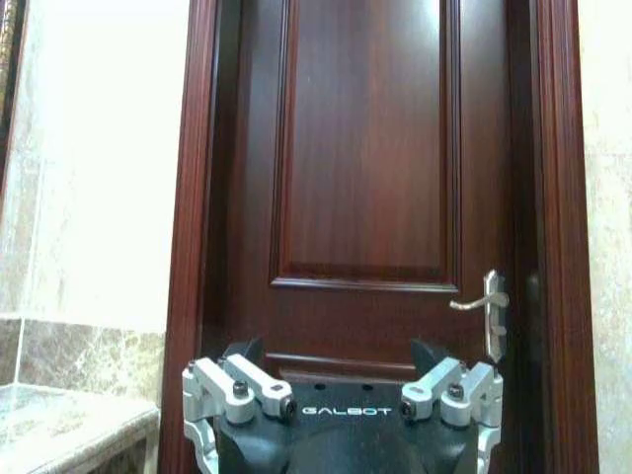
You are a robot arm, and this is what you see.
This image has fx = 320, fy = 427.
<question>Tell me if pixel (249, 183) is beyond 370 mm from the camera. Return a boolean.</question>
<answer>true</answer>
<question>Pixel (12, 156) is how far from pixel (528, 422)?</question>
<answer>1246 mm</answer>
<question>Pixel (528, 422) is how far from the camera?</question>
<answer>649 mm</answer>
